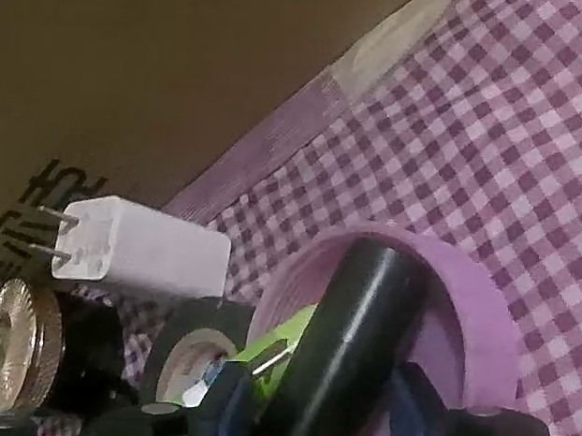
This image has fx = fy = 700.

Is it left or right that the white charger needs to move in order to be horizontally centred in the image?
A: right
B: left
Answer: A
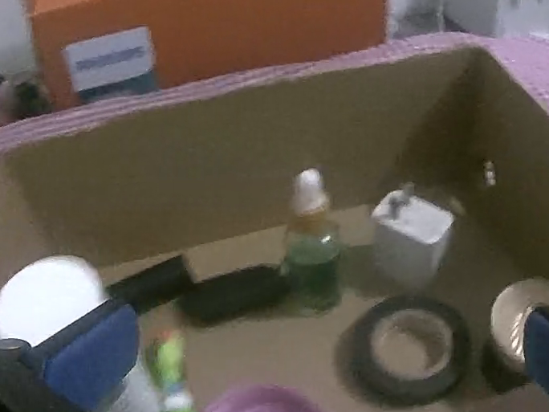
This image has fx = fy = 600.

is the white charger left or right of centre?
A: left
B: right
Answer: B
